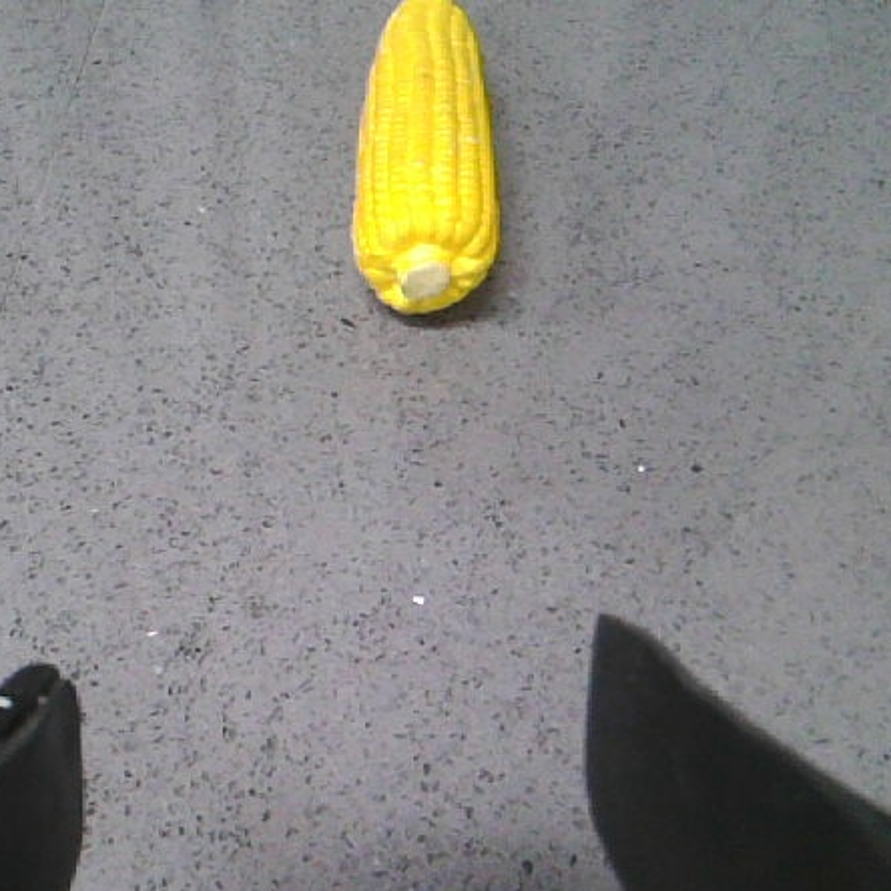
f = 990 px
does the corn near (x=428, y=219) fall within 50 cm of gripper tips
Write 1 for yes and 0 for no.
1

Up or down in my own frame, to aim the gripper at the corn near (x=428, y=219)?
up

